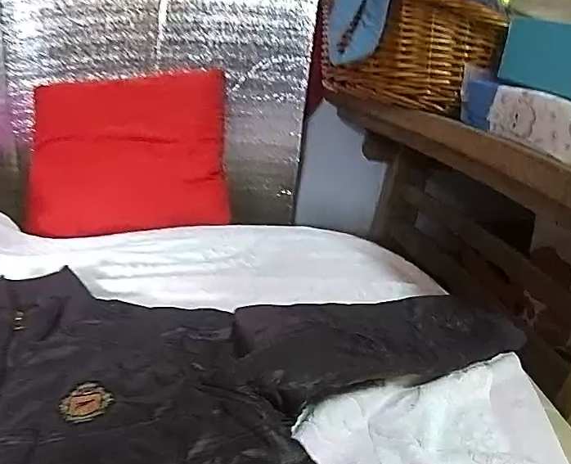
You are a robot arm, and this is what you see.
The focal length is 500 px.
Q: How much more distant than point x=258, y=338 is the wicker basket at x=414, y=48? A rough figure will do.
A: roughly 31 centimeters
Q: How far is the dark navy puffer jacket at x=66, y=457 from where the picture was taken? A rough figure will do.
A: roughly 33 centimeters
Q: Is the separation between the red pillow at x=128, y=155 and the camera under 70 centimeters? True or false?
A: false
